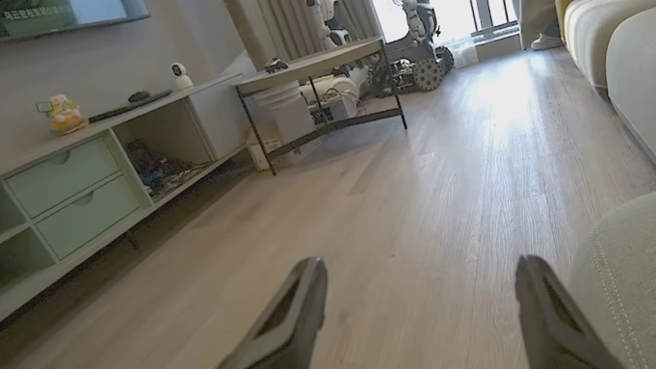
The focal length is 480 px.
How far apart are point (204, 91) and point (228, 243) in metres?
0.872

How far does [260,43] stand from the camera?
305.2 cm

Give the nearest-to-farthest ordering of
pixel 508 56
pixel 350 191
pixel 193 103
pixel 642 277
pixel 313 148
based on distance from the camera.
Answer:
1. pixel 642 277
2. pixel 350 191
3. pixel 193 103
4. pixel 313 148
5. pixel 508 56

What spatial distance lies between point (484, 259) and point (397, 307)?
0.229 metres

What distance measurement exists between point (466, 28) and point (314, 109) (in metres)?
1.646

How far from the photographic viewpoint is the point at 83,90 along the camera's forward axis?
7.253 feet

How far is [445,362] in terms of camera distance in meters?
0.804

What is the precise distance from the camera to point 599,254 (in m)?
0.414

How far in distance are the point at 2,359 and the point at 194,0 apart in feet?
7.002

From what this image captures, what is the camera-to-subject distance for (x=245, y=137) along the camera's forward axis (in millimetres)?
2523

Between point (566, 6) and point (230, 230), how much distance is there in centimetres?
211.6

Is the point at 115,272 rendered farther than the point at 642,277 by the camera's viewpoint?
Yes

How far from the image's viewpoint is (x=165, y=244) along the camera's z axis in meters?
2.042

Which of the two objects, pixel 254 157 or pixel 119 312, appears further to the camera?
pixel 254 157

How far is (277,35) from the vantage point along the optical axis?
3.683 meters

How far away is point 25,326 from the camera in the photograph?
1.768m

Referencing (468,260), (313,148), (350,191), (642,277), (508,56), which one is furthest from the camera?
(508,56)

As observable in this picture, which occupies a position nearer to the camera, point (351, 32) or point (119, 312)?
point (119, 312)

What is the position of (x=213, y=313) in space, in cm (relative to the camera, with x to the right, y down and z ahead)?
(-29.2, 33.8, 131.5)

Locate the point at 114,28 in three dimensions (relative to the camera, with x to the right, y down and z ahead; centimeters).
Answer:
(-97.2, -72.2, 242.1)

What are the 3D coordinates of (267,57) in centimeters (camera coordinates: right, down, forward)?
(-36.5, -79.5, 311.8)

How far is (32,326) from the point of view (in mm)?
1740

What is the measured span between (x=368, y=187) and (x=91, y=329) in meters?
0.969
